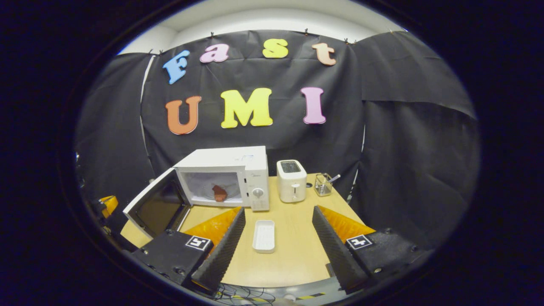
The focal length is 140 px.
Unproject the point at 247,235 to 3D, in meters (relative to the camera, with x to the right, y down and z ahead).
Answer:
(-0.102, 0.337, 0.423)

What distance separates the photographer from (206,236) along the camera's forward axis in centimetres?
7.8

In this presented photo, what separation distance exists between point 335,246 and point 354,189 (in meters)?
1.33

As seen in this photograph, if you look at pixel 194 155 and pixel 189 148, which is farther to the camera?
pixel 189 148

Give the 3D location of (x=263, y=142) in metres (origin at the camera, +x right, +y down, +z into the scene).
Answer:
(-0.075, -0.110, 0.945)

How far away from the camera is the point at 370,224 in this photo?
2.671 feet

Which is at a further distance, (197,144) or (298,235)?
(197,144)

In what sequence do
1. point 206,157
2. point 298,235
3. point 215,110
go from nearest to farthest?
point 298,235
point 206,157
point 215,110

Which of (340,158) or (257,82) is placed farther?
(340,158)

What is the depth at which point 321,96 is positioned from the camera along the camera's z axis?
33.75 inches

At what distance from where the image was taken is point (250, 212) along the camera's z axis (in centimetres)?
56.0

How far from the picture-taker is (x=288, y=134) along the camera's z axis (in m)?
0.93

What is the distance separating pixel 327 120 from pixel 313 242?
0.88 meters

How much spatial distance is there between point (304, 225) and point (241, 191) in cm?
30.6

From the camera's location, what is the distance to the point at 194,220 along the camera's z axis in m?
0.46

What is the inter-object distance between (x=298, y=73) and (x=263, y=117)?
18.21 inches

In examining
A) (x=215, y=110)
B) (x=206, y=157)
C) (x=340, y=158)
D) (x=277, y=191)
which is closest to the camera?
(x=206, y=157)

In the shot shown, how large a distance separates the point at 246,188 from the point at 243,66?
36.41 inches

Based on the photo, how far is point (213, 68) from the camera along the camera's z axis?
2.388ft

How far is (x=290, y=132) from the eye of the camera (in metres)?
0.92

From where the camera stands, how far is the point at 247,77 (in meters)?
0.80

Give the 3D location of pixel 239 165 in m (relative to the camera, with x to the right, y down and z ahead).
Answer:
(-0.130, 0.038, 0.494)

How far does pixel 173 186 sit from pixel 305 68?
1147 mm
